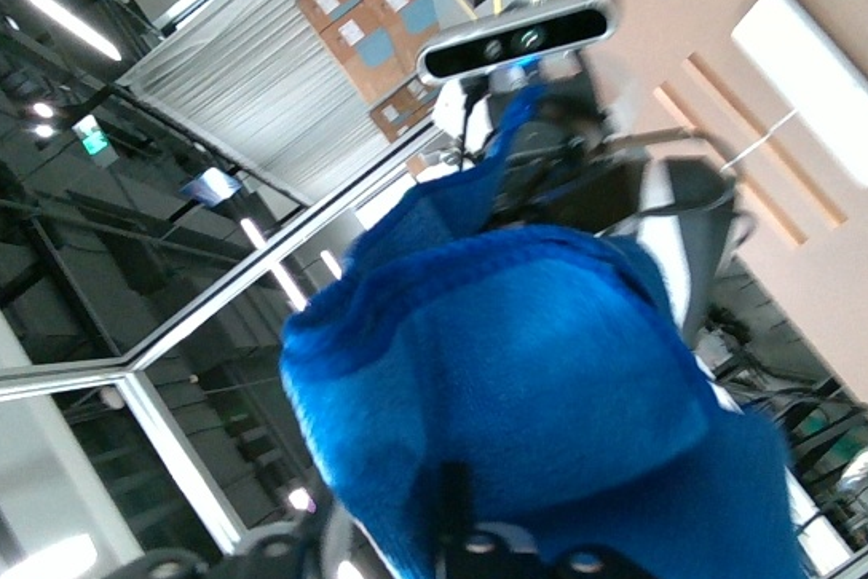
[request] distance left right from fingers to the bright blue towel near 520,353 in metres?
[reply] right by 0.031
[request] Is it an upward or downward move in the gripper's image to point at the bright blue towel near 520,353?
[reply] up
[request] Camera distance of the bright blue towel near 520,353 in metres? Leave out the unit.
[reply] 0.143
